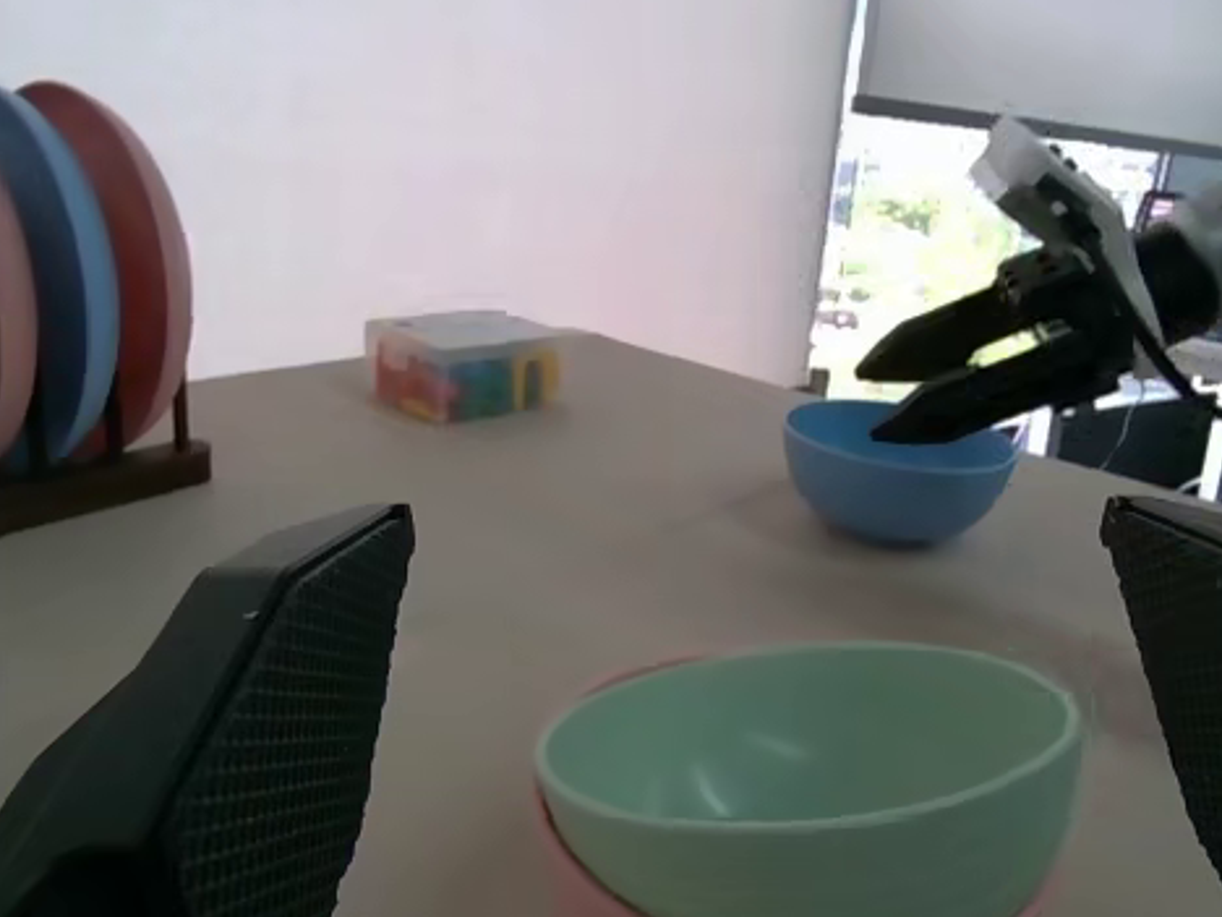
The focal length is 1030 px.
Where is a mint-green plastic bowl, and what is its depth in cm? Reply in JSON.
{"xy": [886, 819], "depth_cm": 19.4}
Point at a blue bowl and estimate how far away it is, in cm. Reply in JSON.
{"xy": [826, 448], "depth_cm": 54.6}
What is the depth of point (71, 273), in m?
0.473
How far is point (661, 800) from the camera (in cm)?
28.9
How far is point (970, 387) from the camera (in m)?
0.425
